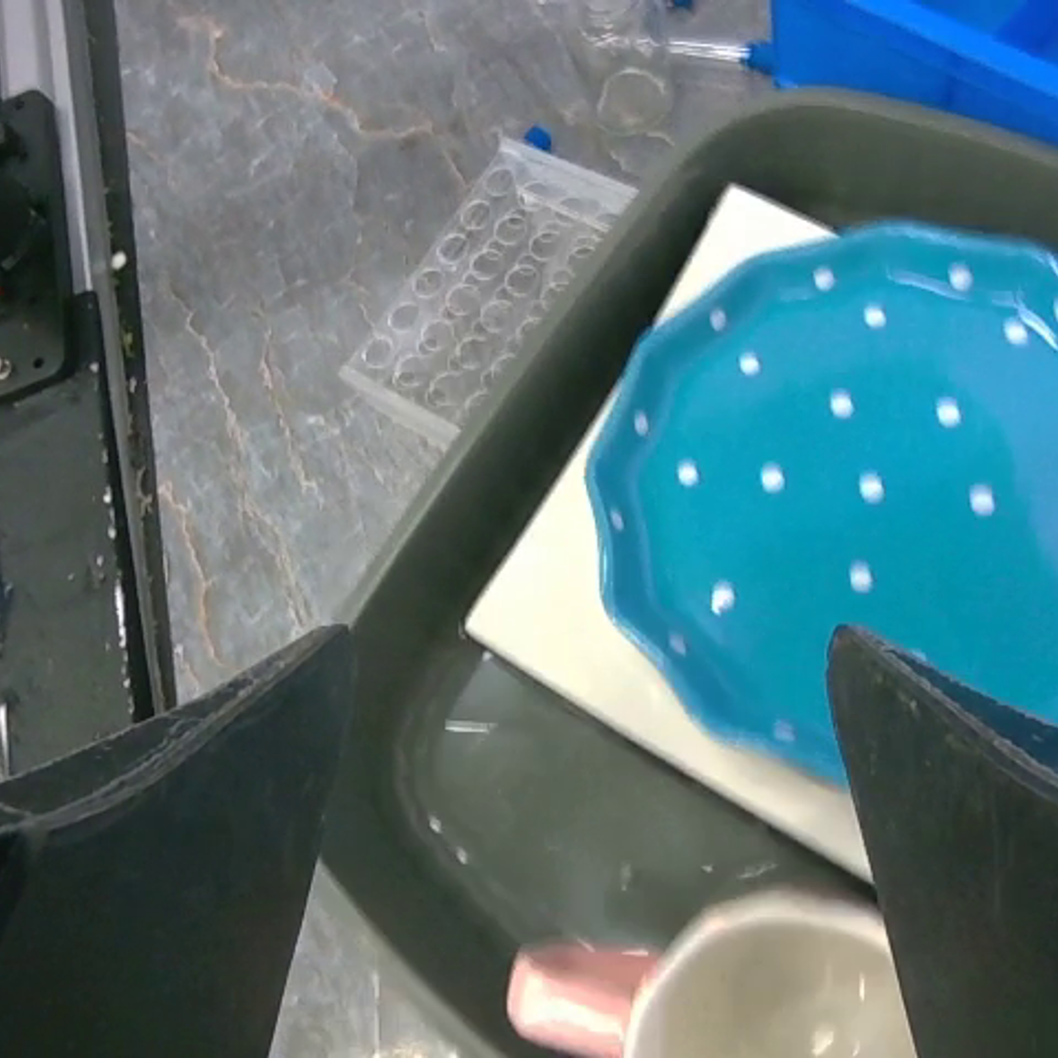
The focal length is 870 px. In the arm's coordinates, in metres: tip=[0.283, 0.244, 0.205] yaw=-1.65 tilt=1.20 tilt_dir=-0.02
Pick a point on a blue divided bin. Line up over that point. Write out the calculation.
Blue divided bin: pixel (1037, 67)
Where the gripper would land: (670, 736)
Gap right in the image ≈ 0.137 m
Gap up in the image ≈ 0.210 m
Image right, in the arm's axes = (cos(yaw), sin(yaw)) = (cos(-1.65), sin(-1.65)) = (-0.079, -0.997)
Image up, in the arm's axes = (-sin(yaw), cos(yaw)) = (0.997, -0.079)
Move = gap right · image right + gap up · image up = 0.137 · (-0.079, -0.997) + 0.210 · (0.997, -0.079) = (0.199, -0.153) m
New position = tip + move = (0.283, 0.244) + (0.199, -0.153) = (0.482, 0.091) m
Distance to move = √(0.199² + (-0.153)²) = 0.251 m
Lined up before moving (within 0.02 m)? 0.251 ≥ 0.02, so no
